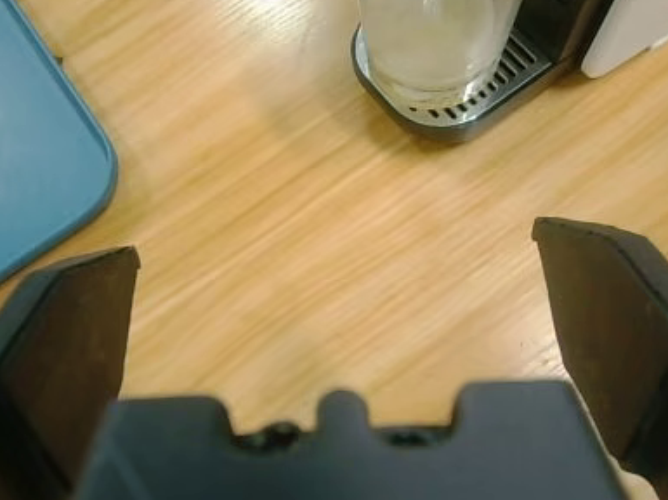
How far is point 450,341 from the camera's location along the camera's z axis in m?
0.236

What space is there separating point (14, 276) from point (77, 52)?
140mm

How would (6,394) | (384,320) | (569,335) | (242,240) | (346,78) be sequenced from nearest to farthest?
1. (6,394)
2. (569,335)
3. (384,320)
4. (242,240)
5. (346,78)

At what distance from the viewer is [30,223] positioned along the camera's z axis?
277mm

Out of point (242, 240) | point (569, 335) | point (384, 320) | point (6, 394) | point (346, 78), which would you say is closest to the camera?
point (6, 394)

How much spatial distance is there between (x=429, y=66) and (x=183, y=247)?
147mm

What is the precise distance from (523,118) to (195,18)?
0.198 m

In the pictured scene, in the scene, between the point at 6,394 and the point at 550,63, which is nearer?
the point at 6,394

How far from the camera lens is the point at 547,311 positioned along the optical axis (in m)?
0.237

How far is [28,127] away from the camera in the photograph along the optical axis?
298 mm

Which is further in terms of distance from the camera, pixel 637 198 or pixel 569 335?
pixel 637 198

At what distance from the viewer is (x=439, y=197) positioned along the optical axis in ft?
0.859

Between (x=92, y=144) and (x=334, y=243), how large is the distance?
0.482ft

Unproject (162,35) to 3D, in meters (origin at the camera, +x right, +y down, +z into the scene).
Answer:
(-0.101, -0.126, 0.314)

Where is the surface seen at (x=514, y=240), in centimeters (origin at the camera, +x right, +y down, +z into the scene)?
(8.8, -0.4, 25.0)

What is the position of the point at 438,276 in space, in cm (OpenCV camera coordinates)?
(5.0, 1.3, 24.7)

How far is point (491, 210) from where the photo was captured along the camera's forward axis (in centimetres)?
25.6

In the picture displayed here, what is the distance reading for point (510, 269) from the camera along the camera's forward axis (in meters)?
0.245

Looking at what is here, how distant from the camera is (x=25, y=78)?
0.309 meters

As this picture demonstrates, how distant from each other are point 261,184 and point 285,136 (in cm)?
3.1

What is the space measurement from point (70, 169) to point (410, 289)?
0.640ft

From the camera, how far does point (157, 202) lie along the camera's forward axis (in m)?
0.277
